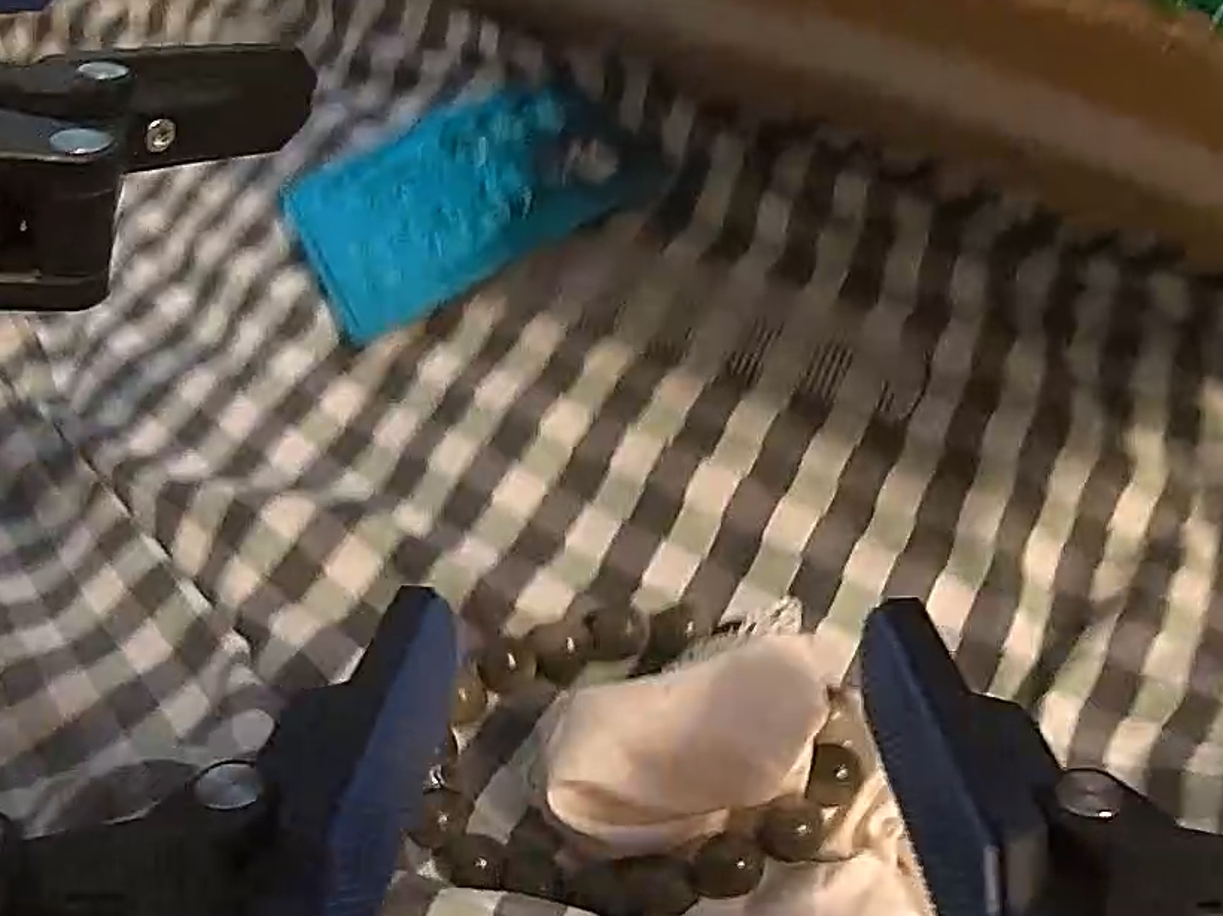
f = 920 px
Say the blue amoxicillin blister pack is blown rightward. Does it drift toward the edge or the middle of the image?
the middle
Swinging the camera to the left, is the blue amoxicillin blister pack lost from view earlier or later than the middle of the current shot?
later
